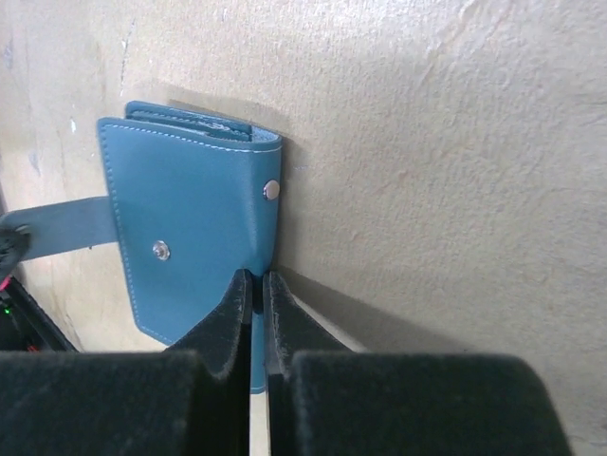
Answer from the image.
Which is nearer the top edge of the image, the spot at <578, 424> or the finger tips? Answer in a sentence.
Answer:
The finger tips are closer to the top edge than the spot at <578, 424>.
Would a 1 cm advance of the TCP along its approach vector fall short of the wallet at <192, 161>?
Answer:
Yes.
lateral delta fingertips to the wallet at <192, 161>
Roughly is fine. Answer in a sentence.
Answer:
To line the gripper up with the wallet at <192, 161>, it needs to move 1 in to the left.
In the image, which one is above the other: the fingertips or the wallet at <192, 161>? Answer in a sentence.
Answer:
The wallet at <192, 161> appears above the fingertips in the image.
